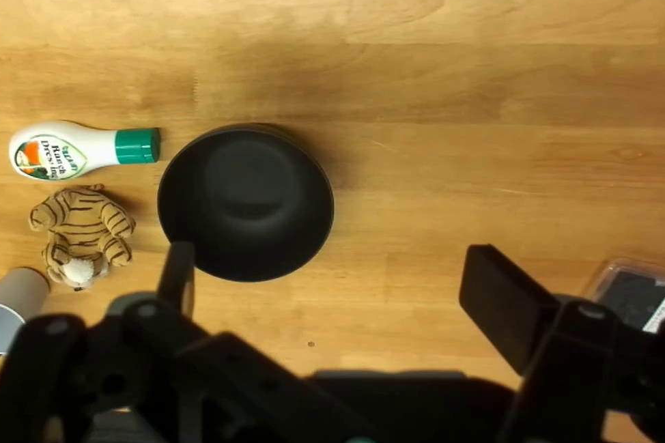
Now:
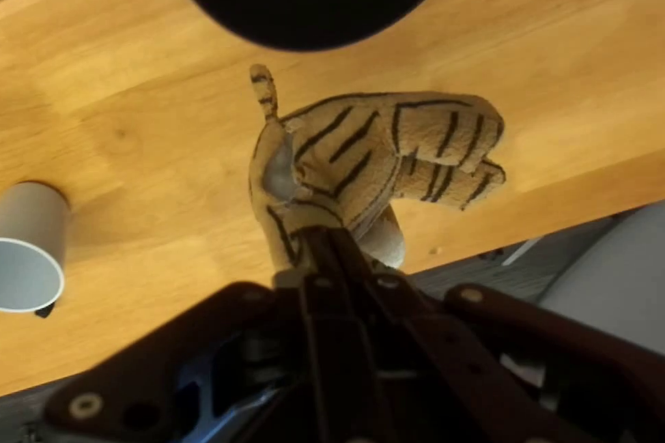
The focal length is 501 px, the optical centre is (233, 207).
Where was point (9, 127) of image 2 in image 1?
[36, 236]
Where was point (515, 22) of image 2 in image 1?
[349, 294]
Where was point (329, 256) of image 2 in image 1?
on the gripper
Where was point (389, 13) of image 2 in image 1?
[263, 275]
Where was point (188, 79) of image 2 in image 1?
[153, 251]
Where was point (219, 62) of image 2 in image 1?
hidden
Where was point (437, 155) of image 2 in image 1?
hidden
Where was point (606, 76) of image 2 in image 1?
[398, 342]
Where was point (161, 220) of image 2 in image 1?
hidden
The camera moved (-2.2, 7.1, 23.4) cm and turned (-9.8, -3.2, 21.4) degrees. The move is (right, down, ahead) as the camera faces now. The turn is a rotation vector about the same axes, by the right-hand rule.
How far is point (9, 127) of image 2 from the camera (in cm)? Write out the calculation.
Match in image 1: (36, 236)
Lens distortion: small
Corrected for the turn = (36, 236) rotated by (9.8, 3.2, -21.4) degrees = (76, 216)
Disparity in y = 216 - 127 = 89 px
Pixels from centre = 216 - 207 = 9 px
Depth = (focal length * move down - pixels from centre * move ahead) / disparity = (501 * 7.1 - 9 * 23.4) / 89 = (3557.1 - 210.6) / 89 = 3346.5 / 89 = 37.6 cm
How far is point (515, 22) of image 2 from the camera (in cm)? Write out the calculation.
Match in image 1: (349, 294)
Lens distortion: small
Corrected for the turn = (349, 294) rotated by (9.8, 3.2, -21.4) degrees = (386, 156)
Disparity in y = 156 - 22 = 134 px
Pixels from centre = 156 - 207 = -51 px
Depth = (focal length * move down - pixels from centre * move ahead) / disparity = (501 * 7.1 - (-51) * 23.4) / 134 = (3557.1 - (-1193.4)) / 134 = 4750.5 / 134 = 35.5 cm
